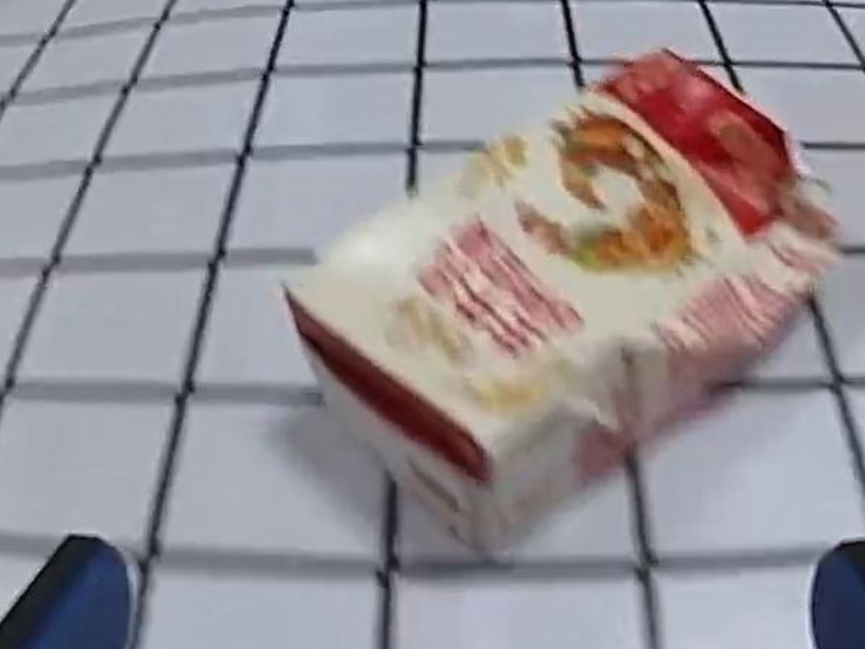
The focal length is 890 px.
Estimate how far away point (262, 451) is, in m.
0.168
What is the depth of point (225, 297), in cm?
19.5
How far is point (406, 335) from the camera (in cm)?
15.1
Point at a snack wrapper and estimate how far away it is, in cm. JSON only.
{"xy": [538, 310], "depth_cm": 15.7}
